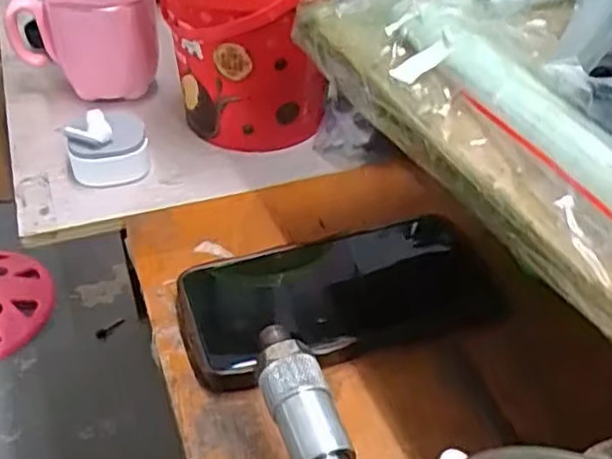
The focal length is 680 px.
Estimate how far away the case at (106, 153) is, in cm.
45.7
